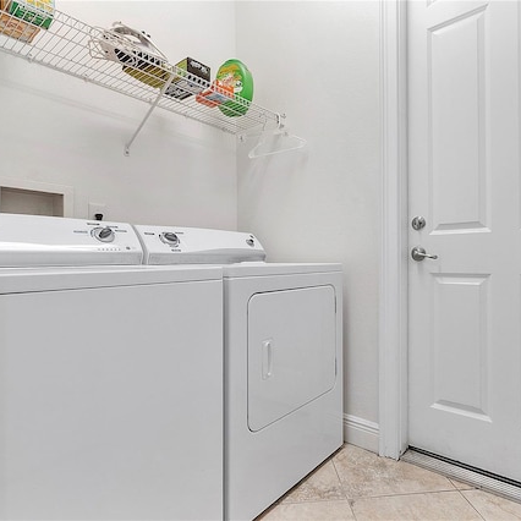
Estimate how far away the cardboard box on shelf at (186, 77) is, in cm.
155.9
